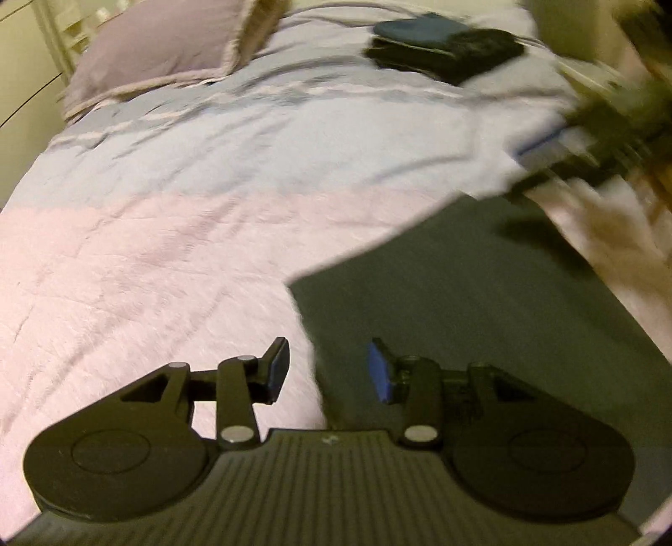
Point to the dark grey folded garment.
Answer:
(483, 319)

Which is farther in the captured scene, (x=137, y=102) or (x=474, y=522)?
(x=137, y=102)

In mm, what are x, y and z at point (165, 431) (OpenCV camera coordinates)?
(-38, 35, 57)

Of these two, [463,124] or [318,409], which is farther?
[463,124]

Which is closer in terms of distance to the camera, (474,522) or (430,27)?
(474,522)

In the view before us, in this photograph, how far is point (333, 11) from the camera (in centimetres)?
62.9

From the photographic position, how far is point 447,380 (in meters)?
0.090

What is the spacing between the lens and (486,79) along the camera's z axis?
0.416m

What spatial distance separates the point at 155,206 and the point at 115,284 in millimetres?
111

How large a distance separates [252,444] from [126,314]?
0.279 metres

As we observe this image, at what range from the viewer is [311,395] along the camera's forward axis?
0.666 ft

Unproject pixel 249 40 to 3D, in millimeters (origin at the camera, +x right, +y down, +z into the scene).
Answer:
(-201, -557, 560)

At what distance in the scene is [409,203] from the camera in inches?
11.40

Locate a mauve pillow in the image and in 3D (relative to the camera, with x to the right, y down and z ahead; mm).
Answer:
(160,51), at (-452, -587, 555)

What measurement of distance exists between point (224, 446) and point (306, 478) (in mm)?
21

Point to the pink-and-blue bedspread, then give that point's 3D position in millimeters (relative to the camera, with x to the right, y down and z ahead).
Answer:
[177,235], at (-170, -45, 306)

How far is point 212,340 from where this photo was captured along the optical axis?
9.46 inches

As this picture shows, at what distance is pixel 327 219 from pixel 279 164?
11.2 cm

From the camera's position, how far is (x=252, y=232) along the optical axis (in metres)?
0.296

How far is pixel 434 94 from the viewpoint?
400 millimetres
